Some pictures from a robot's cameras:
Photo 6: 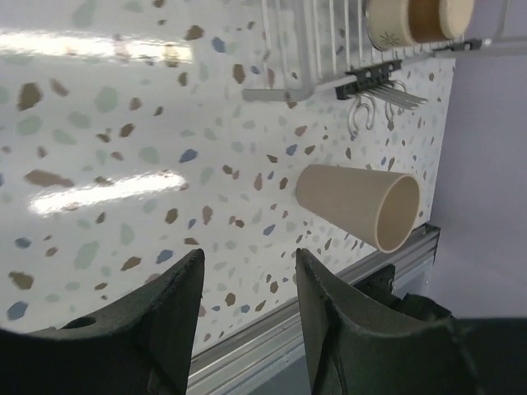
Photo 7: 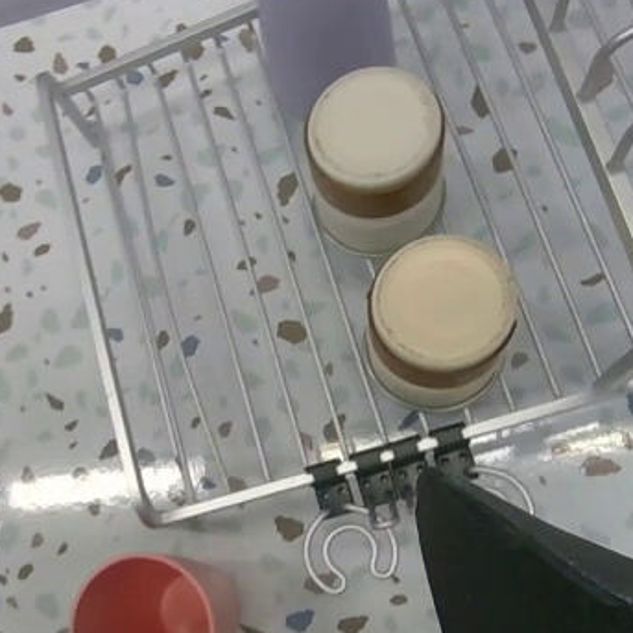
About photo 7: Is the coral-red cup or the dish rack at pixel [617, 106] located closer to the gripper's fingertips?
coral-red cup
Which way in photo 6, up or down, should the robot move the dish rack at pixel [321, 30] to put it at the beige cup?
down
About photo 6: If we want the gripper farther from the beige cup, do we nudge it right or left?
left
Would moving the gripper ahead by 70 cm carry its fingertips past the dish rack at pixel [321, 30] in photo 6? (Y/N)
Y
